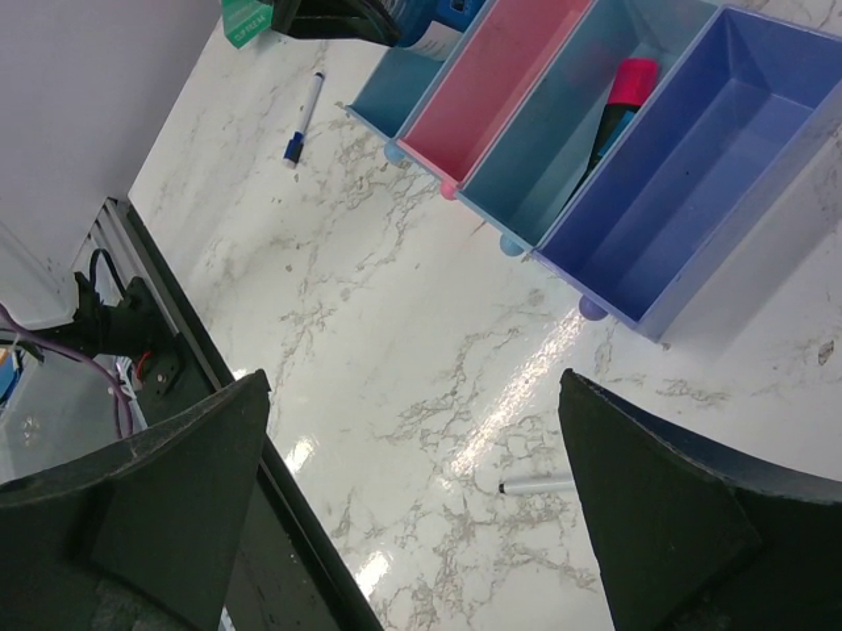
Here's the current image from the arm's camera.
Right or left: which way to slide the gripper toward the pink bin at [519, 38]?

Right.

How far away along the pointing direction is the pink bin from the gripper fingertips?

~33.0 centimetres.

